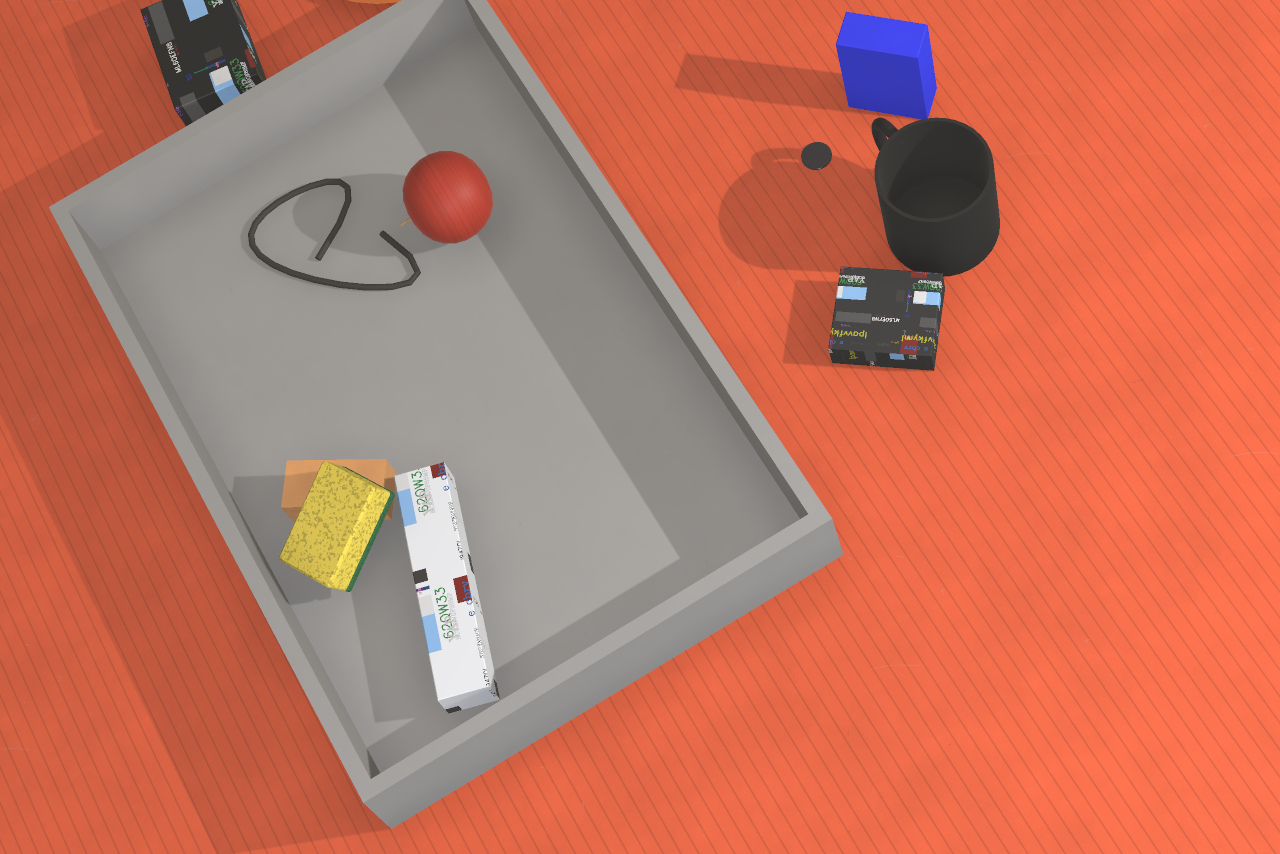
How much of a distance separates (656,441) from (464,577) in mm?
188

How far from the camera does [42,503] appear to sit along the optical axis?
6.726ft

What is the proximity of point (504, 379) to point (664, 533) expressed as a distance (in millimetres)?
193

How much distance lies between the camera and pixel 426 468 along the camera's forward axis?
195.6 cm

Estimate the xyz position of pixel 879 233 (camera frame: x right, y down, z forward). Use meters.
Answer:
(0.193, -0.156, 2.008)

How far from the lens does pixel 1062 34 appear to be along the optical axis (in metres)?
2.051

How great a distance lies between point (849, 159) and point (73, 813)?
0.807 m

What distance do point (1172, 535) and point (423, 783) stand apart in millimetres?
586

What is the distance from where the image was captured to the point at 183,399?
2.062 meters

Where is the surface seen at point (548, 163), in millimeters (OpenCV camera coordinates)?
(-76, -220, 2088)

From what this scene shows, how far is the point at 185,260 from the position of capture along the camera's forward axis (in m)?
2.116

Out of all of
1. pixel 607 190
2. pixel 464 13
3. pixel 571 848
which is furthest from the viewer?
pixel 464 13

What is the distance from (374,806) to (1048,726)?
0.496 m

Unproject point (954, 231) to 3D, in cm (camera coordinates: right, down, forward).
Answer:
(24.1, -15.0, 191.7)

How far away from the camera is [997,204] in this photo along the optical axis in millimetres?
1957

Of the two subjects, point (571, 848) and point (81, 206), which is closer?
point (571, 848)

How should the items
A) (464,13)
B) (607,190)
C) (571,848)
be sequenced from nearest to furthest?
(571,848)
(607,190)
(464,13)

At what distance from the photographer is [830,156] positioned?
2.043 m

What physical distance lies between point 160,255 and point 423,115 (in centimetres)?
25.3

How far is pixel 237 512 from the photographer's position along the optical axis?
1.987 m

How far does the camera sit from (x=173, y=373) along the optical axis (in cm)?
207.3

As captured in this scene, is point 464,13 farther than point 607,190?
Yes

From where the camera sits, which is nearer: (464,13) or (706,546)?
(706,546)
